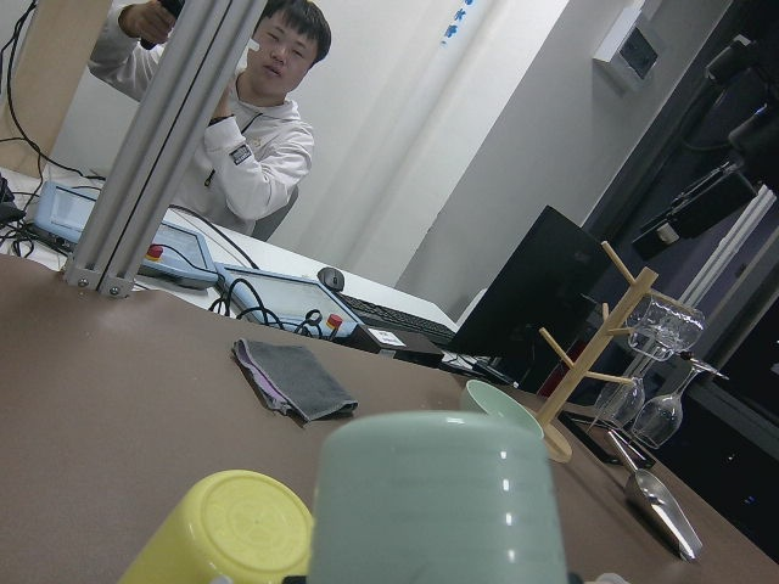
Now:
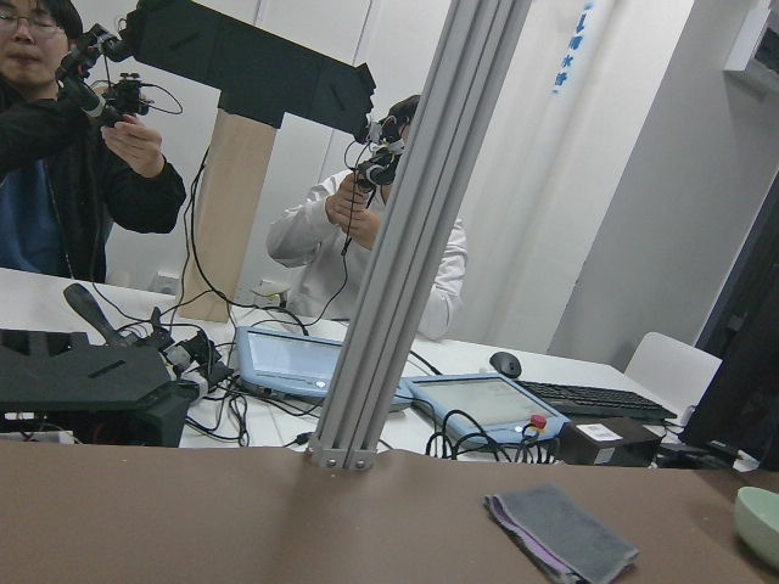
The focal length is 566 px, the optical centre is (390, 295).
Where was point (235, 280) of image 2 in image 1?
[54, 135]
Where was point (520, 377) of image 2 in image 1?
[342, 292]
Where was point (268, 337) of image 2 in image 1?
[80, 198]
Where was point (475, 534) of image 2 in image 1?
[210, 363]
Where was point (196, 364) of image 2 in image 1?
out of view
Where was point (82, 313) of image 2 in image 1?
out of view
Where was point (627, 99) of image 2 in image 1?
[504, 65]
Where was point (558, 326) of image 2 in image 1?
[405, 268]
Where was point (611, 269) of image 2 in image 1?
[463, 224]
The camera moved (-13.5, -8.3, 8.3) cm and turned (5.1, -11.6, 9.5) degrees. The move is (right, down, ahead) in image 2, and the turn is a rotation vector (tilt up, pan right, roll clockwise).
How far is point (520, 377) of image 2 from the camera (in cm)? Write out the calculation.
Match in image 1: (342, 292)
Lens distortion: small
With the camera's turn undone = (342, 292) rotated by (-5.1, 11.6, -9.5) degrees = (461, 341)
Shift in x = 461 − 520 = -59 px
Pixels from centre = 461 − 390 = 71 px
Depth = (focal length × move right − pixels from centre × move ahead) ÷ shift = (566 × (-13.5) − 71 × 8.3) ÷ (-59) = (-7641 − 589.3) ÷ (-59) = -8230.3 ÷ (-59) = 139.5 cm
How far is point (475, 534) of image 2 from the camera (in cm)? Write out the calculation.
Match in image 1: (210, 363)
Lens distortion: small
With the camera's turn undone = (210, 363) rotated by (-5.1, 11.6, -9.5) degrees = (345, 430)
Shift in x = 345 − 475 = -130 px
Pixels from centre = 345 − 390 = -45 px
Depth = (focal length × move right − pixels from centre × move ahead) ÷ shift = (566 × (-13.5) − (-45) × 8.3) ÷ (-130) = (-7641 − (-373.5)) ÷ (-130) = -7267.5 ÷ (-130) = 55.9 cm
